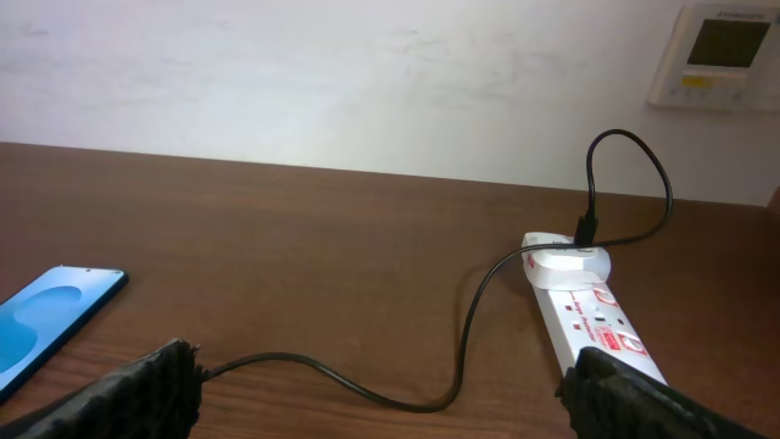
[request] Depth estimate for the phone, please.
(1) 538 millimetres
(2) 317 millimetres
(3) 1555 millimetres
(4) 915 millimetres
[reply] 2
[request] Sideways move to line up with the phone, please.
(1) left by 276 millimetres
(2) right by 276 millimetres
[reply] 1
